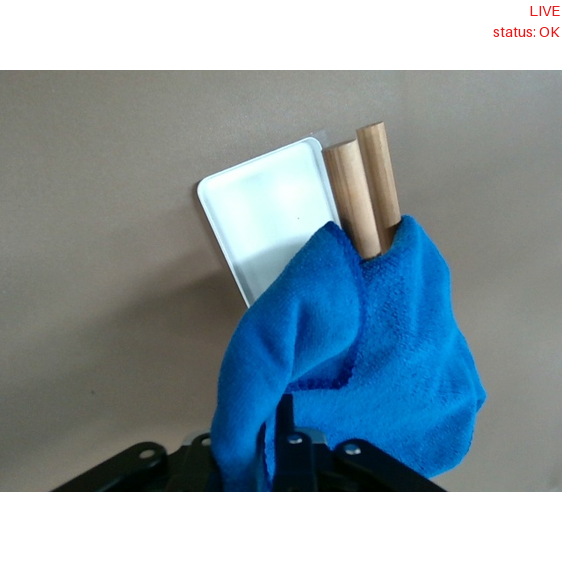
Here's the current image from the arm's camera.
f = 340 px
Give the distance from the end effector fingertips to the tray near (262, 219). 0.152 meters.
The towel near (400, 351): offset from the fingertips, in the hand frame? Right 0.063 meters, up 0.033 meters, back 0.008 meters.
